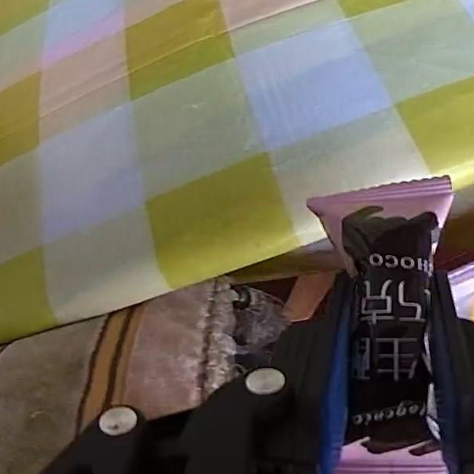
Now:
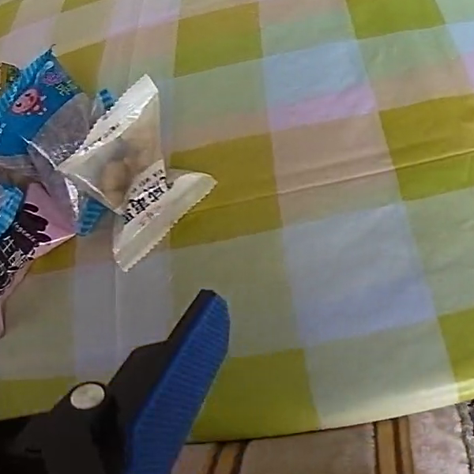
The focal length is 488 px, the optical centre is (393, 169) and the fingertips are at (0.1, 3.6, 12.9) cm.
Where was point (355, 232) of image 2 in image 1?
[90, 137]
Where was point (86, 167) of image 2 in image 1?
out of view
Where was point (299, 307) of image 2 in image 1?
[45, 213]
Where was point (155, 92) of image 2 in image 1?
out of view
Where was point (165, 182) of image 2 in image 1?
out of view
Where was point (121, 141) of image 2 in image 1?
out of view
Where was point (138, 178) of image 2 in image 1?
out of view
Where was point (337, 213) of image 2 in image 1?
[79, 124]
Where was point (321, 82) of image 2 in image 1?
[88, 16]
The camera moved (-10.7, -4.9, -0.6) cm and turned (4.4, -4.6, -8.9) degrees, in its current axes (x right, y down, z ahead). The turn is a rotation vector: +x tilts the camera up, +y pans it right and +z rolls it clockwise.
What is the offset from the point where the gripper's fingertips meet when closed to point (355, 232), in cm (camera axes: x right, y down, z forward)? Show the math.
Same point in image 1: (90, 137)
Lens distortion: too large to triangulate
Estimated depth ≈ 21.7 cm
Right of the camera = (x - centre x) × depth / focal length = (355 - 393) × 21.7 / 488 = -1.7 cm
Down from the camera = (y - centre y) × depth / focal length = (232 - 169) × 21.7 / 488 = 2.8 cm
Offset = (right, down, depth) - fingertips = (-1.7, 2.8, 21.7) - (0.1, 3.6, 12.9) = (-1.8, -0.8, 8.8) cm
Between the fingers? no
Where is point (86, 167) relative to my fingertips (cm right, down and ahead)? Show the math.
Same point in image 1: out of view, so can't triangulate
Estimated depth ≈ 19.2 cm
Right of the camera ≈ -14.1 cm
Down from the camera ≈ -0.1 cm
Offset = (right, down, depth) - fingertips = (-14.1, -0.1, 19.2) - (0.1, 3.6, 12.9) = (-14.2, -3.7, 6.3) cm
Between the fingers? no
